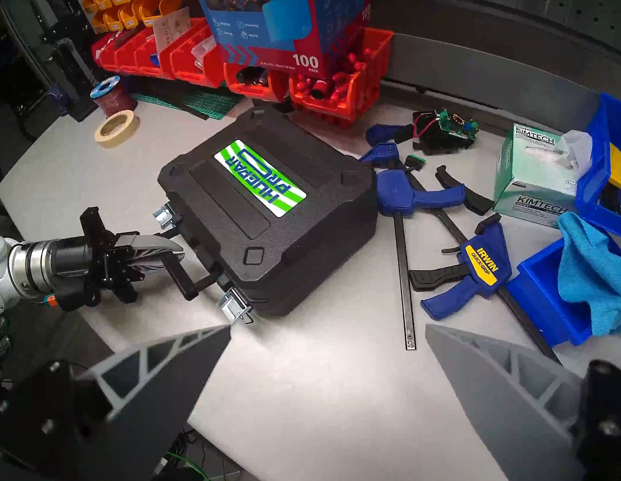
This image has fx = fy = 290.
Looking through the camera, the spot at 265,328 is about 37.7 cm away.
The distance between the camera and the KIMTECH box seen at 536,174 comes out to 34.0 cm.
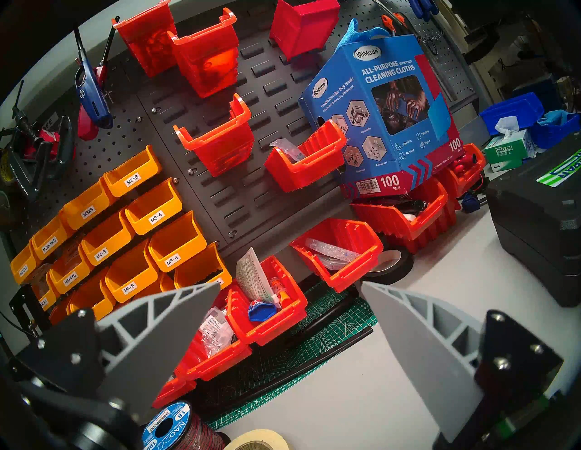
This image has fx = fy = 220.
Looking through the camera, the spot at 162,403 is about 27.5 cm away.
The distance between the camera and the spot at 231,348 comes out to 28.5 cm.
